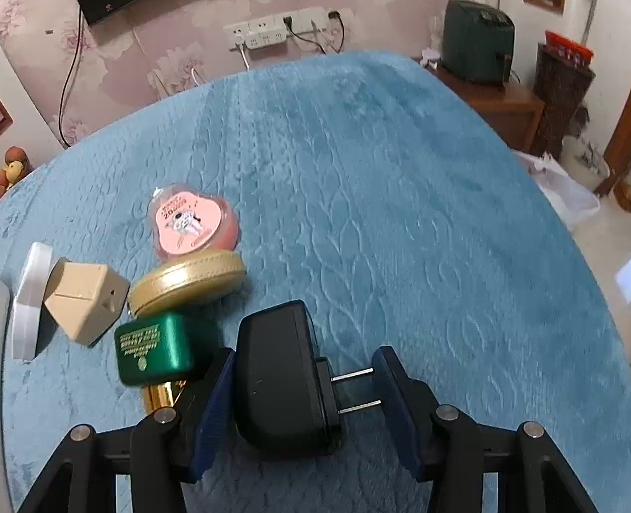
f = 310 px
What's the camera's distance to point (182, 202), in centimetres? around 16.5cm
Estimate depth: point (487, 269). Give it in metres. around 0.136m
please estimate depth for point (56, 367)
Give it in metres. around 0.132m
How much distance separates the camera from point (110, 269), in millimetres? around 141mm
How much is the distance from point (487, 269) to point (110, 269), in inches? around 7.8in
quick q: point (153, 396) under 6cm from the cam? no
